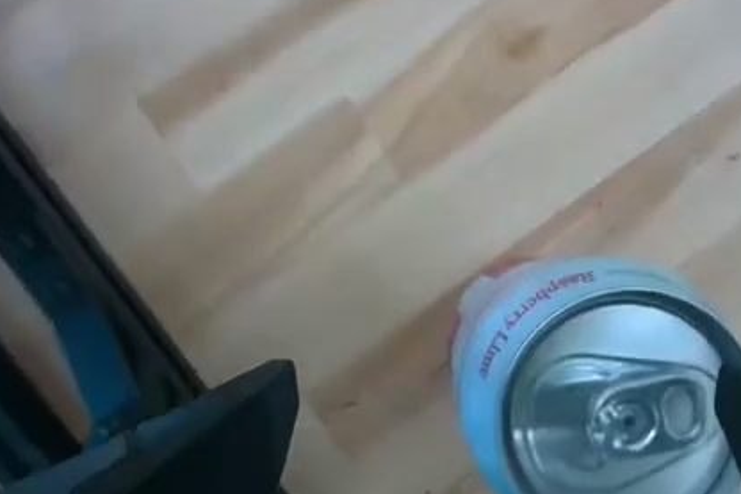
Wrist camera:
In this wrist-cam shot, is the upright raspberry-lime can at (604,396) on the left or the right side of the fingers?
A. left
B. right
B
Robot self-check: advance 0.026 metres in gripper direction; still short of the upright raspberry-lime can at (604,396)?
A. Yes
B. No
B
